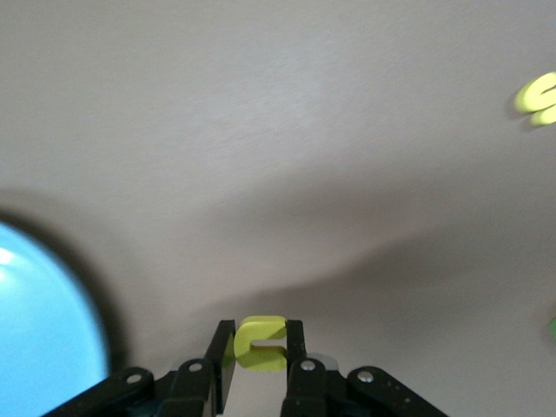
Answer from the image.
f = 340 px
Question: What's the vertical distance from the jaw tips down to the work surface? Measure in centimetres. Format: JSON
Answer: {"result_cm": 5}

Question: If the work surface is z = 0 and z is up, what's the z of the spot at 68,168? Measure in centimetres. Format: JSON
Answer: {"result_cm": 0}

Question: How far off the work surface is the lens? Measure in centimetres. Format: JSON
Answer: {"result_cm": 20}

